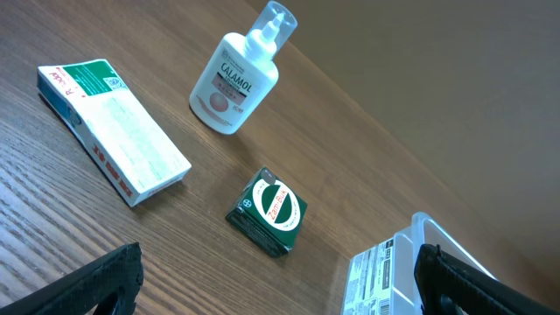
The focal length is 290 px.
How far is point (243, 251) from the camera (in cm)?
24.8
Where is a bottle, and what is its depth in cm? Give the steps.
Location: (238, 79)
Endpoints: (217, 49), (275, 83)
Span in pixels = √((275 − 217)² + (83 − 49)²) = 67 px
Real span ≈ 6.1 cm
Distance = focal length × real span / span in pixels = 290 × 6.1 / 67 = 26.4 cm
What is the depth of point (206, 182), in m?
0.266
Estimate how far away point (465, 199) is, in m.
0.678
